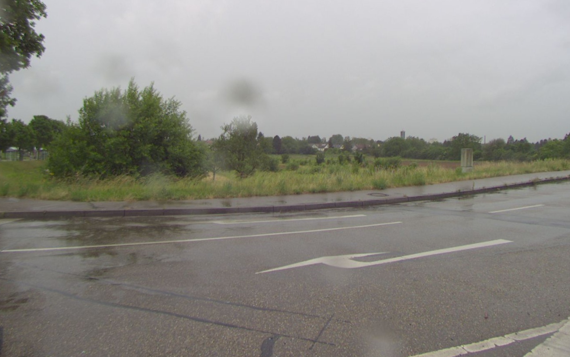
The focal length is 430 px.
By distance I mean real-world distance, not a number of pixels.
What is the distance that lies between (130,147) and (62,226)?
1286 cm

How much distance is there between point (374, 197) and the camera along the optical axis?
13833 millimetres

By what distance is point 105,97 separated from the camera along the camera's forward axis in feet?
77.1

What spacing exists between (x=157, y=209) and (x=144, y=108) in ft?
38.1

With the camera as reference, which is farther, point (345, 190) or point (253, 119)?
point (253, 119)

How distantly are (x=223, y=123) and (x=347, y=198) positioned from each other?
33.8m

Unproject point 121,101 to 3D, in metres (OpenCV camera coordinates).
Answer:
(-8.36, -3.76, 21.53)

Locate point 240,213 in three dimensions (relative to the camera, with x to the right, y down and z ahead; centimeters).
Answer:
(-121, 89, 1164)

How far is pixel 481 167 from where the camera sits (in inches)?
1036

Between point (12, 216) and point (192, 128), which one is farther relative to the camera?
point (192, 128)

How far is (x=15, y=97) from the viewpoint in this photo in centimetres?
2051

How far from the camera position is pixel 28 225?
949cm

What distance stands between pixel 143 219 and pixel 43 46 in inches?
503

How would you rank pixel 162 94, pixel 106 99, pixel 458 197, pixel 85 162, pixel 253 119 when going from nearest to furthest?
pixel 458 197 → pixel 85 162 → pixel 106 99 → pixel 162 94 → pixel 253 119

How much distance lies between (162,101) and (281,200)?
13774mm

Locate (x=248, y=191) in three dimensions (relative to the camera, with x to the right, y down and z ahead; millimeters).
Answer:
(-1226, 408, 14257)

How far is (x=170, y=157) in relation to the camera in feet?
70.0

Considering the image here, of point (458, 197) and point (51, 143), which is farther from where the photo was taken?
point (51, 143)

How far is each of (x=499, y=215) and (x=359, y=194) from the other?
478cm

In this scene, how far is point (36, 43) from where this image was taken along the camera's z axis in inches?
723

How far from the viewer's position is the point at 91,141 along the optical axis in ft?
70.9

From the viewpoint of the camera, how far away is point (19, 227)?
8991 millimetres

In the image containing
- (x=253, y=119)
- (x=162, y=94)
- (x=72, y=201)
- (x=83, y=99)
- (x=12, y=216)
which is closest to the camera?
(x=12, y=216)
